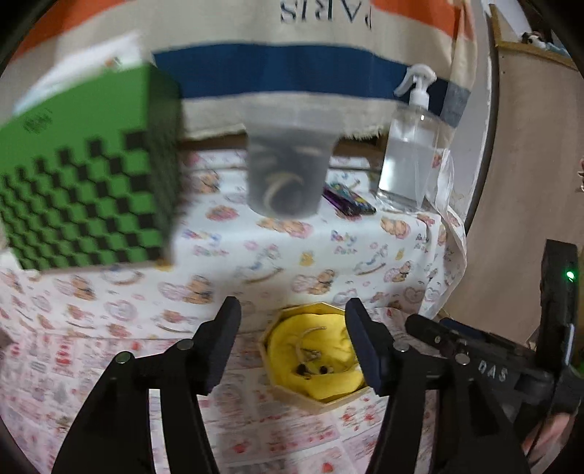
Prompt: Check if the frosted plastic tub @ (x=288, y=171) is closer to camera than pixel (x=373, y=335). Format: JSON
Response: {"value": false}

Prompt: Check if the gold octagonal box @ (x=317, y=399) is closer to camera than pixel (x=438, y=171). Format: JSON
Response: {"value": true}

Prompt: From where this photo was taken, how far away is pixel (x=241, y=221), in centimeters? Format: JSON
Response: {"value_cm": 19.8}

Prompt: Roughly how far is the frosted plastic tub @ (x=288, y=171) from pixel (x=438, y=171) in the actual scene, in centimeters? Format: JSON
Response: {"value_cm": 22.8}

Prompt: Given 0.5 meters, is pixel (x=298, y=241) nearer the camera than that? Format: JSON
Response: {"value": true}

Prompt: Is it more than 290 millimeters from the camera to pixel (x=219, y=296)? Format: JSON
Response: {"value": false}

